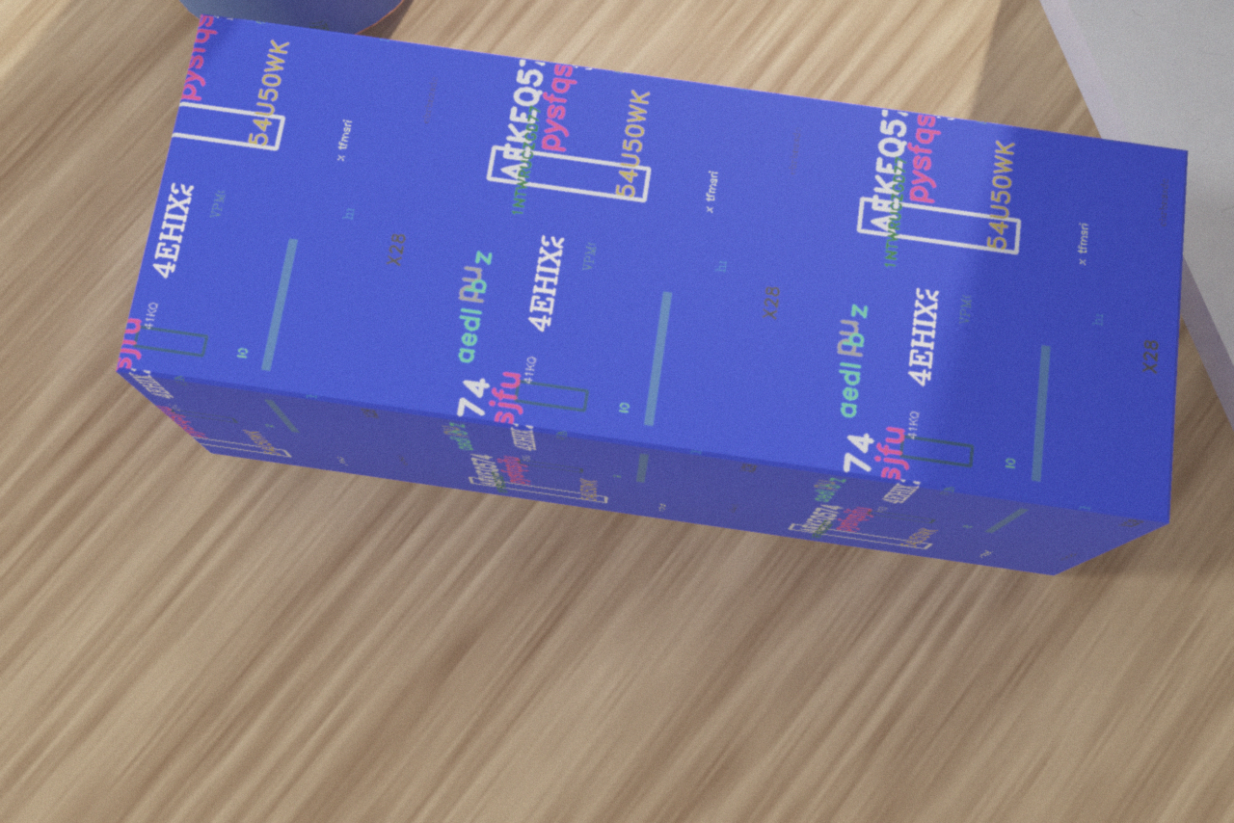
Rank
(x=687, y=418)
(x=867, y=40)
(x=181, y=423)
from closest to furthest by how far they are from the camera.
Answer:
(x=687, y=418) → (x=181, y=423) → (x=867, y=40)

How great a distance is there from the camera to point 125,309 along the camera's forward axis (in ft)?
1.17

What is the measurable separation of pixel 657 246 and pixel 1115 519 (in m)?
0.10

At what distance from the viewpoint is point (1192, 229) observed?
0.35 metres

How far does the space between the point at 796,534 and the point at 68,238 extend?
0.19 meters

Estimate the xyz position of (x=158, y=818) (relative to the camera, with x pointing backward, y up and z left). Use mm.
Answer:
(-327, -92, 103)

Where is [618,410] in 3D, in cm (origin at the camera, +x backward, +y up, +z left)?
(-27.7, 0.0, 0.0)

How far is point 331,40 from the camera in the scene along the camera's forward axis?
11.62 inches

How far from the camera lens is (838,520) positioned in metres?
0.32

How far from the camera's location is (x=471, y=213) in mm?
286

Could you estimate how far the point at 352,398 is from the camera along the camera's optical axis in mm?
277

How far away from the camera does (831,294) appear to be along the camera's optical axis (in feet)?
0.93

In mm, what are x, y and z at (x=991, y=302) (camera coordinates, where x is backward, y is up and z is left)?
(-283, 21, -73)

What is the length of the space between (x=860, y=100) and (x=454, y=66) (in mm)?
124

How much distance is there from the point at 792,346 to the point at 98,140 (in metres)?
0.20

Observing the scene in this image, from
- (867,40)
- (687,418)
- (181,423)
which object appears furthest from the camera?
(867,40)

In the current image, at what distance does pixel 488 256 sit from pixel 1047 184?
11.2cm

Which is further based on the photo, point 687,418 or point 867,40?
point 867,40

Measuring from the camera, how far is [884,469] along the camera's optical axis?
27.5 cm

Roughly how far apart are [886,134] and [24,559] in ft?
0.72

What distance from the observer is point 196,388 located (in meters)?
0.28

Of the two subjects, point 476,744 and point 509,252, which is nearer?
point 509,252

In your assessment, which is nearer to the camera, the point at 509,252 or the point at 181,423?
the point at 509,252
